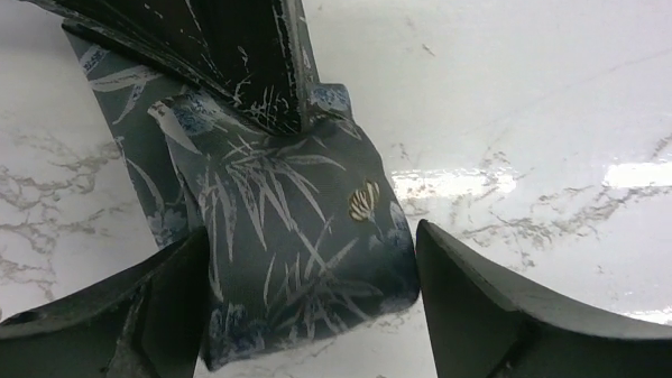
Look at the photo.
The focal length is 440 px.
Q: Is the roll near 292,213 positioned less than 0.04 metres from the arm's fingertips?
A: Yes.
